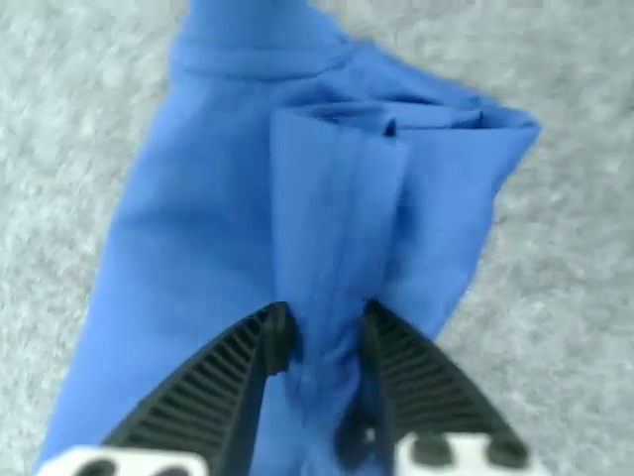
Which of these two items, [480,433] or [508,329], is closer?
[480,433]

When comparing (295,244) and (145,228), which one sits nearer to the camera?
(295,244)

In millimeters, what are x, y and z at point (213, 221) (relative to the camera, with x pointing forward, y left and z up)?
(162, 37, 6)

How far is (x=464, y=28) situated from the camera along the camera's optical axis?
15.4 cm

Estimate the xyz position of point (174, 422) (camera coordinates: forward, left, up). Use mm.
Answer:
(86, 27, -35)

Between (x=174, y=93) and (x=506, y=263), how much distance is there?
0.418 feet

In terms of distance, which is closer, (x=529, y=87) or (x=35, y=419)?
(x=529, y=87)

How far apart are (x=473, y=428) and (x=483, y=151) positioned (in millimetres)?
81

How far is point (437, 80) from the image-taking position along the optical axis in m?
0.136

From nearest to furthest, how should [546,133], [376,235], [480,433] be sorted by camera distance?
1. [480,433]
2. [376,235]
3. [546,133]

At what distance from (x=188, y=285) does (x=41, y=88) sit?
0.102m

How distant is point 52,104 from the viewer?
180 mm

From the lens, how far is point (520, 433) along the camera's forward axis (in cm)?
15.2

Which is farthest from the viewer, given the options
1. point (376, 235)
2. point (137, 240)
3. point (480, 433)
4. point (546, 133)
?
point (137, 240)

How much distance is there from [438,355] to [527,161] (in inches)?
3.28

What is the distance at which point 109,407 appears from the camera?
0.579 ft

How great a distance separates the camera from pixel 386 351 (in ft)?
0.351

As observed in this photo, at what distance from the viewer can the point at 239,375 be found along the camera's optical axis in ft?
0.330

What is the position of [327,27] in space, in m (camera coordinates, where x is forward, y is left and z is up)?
(0.142, -0.004, 0.067)

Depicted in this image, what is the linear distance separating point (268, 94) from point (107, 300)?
0.101m

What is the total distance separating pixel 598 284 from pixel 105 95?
0.629 ft

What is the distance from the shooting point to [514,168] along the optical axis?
5.50 inches

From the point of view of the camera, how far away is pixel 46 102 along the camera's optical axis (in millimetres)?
181
